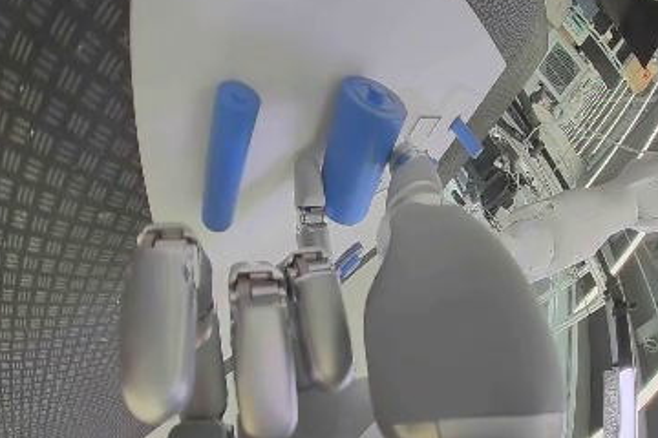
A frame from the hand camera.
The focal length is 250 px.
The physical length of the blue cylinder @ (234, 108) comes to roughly 4.8 centimetres.
